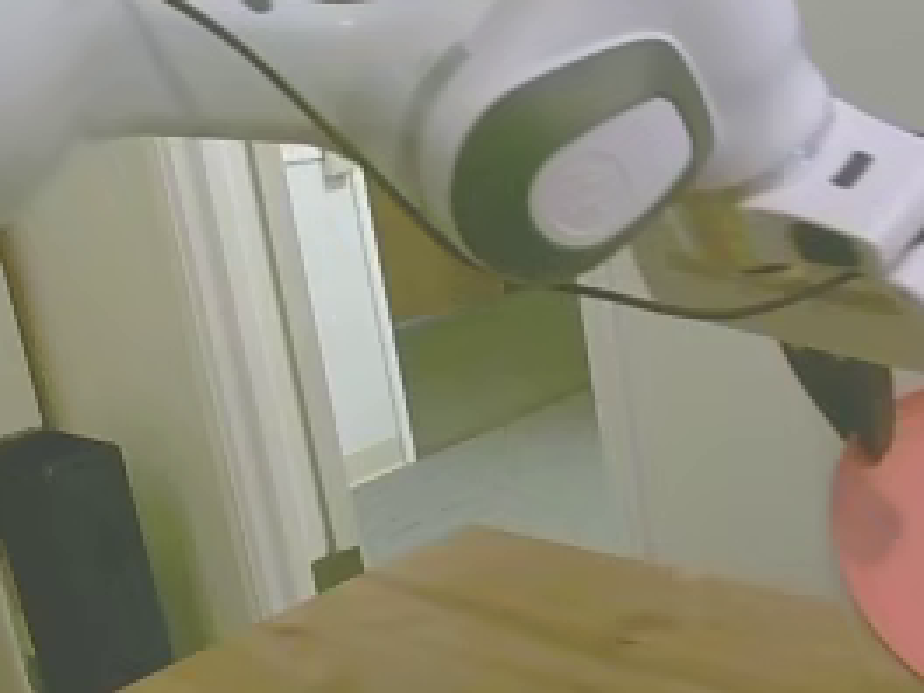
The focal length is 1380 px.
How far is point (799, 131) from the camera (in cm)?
57.4
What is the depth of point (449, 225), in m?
0.531
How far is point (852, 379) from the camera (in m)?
0.692
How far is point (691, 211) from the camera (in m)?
0.599
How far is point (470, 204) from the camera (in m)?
0.515
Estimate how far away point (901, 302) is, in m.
0.609
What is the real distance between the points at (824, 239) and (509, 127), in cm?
14.7
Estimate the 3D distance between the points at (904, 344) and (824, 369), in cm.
8.0
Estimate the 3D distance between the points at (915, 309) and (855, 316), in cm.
4.0
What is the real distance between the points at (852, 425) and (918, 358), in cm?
10.7
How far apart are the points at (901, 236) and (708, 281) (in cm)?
14.5
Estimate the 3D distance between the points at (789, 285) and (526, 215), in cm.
17.6
